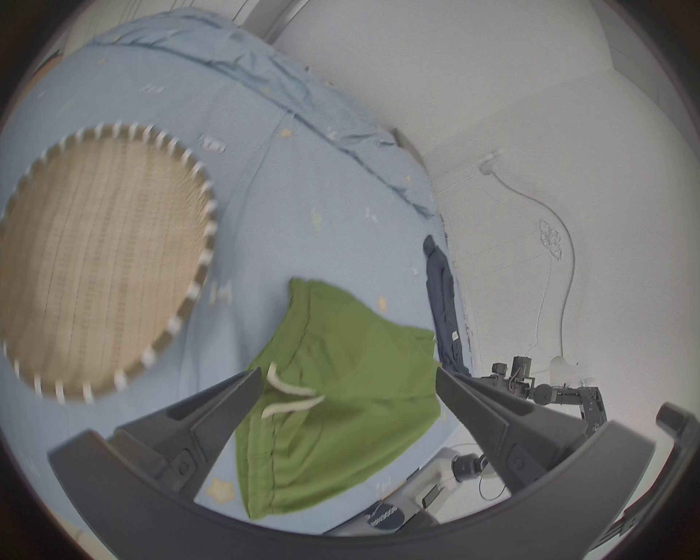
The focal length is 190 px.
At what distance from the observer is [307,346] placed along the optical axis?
8.29 inches

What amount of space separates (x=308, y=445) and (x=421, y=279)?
0.554m

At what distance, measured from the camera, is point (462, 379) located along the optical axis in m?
0.075

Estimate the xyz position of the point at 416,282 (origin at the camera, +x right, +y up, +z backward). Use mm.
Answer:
(208, -6, -576)

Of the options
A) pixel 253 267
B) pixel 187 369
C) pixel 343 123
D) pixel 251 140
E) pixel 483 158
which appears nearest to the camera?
pixel 187 369

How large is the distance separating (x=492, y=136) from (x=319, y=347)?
1770mm

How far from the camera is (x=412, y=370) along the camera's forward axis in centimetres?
40.4

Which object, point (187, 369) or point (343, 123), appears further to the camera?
point (343, 123)

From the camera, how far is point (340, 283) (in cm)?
34.7

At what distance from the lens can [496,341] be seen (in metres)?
0.764

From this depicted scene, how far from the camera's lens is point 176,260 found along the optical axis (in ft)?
0.494

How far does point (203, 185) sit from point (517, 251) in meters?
1.184

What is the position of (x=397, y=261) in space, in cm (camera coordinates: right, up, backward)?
(13.7, 5.5, -53.0)

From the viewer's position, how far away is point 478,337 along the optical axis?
0.836 metres

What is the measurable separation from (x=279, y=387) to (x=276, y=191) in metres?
0.301

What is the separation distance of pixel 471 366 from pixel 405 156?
1.065m

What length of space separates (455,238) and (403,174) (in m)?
0.600

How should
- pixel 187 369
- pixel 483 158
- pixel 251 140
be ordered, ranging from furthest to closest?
pixel 483 158, pixel 251 140, pixel 187 369

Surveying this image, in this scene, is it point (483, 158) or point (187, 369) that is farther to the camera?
point (483, 158)

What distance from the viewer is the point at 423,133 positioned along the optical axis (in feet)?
4.319

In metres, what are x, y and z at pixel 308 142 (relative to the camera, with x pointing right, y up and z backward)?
(-0.104, 0.350, -0.407)

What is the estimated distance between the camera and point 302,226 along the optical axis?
321 millimetres

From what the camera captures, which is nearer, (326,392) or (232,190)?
(326,392)
